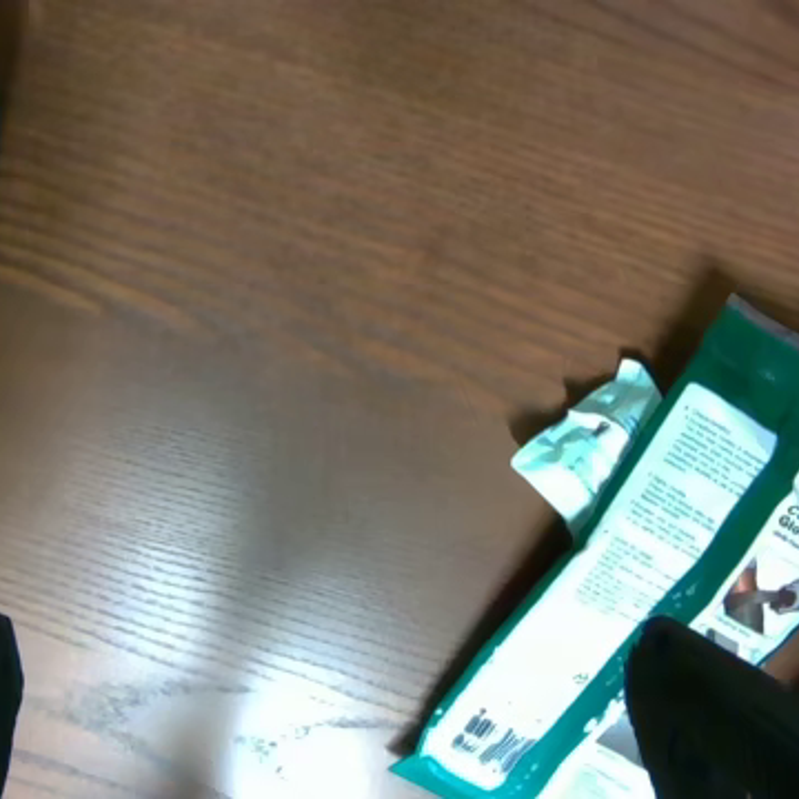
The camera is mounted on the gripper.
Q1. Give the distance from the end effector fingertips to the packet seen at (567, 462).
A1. Around 0.293 m

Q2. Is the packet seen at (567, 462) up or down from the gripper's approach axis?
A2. Down

